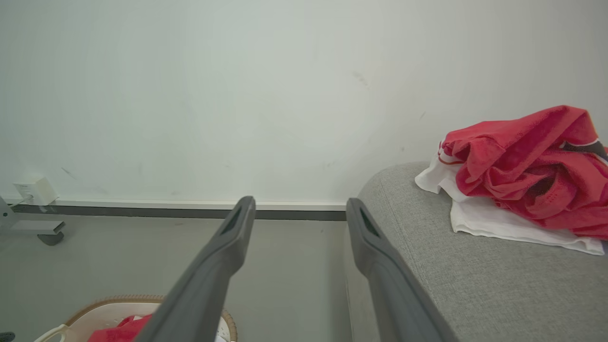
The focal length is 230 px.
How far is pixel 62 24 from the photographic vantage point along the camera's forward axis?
1.580ft

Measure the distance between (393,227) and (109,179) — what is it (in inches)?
33.53

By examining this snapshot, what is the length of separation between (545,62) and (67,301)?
4.109ft

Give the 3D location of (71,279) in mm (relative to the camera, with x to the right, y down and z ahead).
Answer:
(-627, 244, 592)

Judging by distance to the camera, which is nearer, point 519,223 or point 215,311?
point 215,311

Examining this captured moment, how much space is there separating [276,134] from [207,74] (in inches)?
8.32

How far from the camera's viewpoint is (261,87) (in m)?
0.546

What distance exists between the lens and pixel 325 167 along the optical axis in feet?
2.167

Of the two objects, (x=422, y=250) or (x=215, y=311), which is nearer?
(x=215, y=311)

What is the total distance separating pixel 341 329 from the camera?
1.612 feet

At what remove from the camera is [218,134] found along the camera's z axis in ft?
2.025

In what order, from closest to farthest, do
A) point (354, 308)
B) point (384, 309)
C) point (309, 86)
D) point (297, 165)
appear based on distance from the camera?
point (384, 309), point (354, 308), point (309, 86), point (297, 165)

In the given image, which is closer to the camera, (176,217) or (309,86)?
(309,86)

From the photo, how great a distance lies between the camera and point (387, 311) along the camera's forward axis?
0.062m

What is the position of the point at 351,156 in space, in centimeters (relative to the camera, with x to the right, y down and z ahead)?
(13.1, -9.1, 63.5)

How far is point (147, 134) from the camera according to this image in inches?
24.72

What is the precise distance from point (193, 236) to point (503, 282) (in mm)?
742

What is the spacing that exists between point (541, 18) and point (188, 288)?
73.5 centimetres

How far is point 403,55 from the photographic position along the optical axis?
0.491 m

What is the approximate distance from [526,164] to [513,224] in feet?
0.228

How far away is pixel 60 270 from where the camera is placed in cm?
61.4

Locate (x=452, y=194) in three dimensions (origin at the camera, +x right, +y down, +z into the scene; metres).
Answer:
(0.176, 0.005, 0.269)

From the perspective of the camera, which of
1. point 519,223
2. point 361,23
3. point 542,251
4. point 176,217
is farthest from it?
point 176,217
